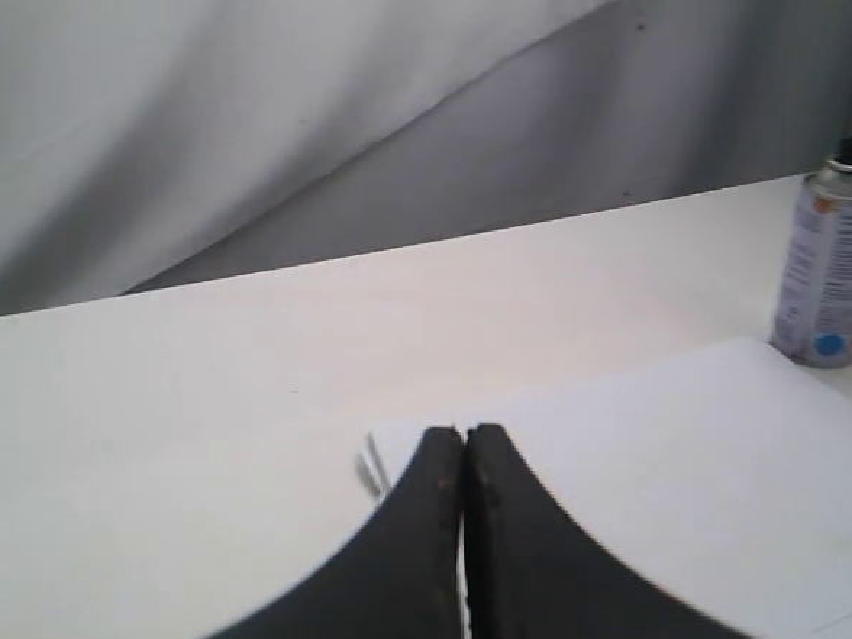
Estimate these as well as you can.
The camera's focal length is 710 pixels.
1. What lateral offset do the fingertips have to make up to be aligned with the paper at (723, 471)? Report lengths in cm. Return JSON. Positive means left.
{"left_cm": -15.7}
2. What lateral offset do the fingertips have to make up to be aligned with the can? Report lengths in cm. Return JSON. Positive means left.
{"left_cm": -25.2}
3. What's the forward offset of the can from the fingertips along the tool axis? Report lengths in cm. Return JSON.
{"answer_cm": 36.7}
